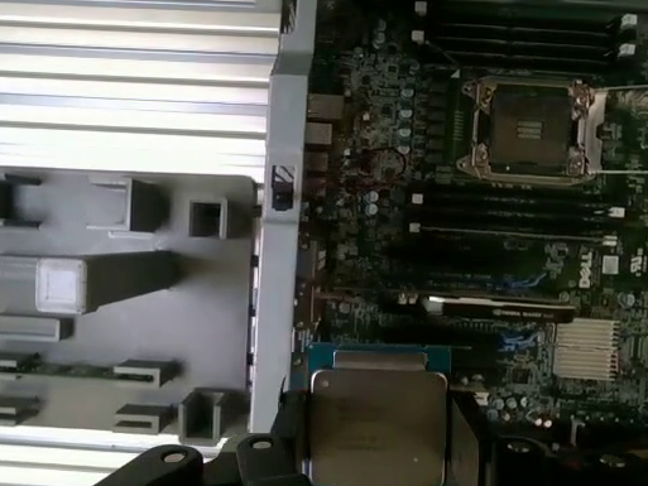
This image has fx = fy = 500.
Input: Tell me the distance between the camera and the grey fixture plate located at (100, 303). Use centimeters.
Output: 27.7 centimeters.
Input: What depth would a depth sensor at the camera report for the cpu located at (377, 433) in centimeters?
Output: 15.4 centimeters.
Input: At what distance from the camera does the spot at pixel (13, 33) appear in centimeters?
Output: 40.8 centimeters.
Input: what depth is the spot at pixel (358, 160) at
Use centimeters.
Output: 37.0 centimeters.
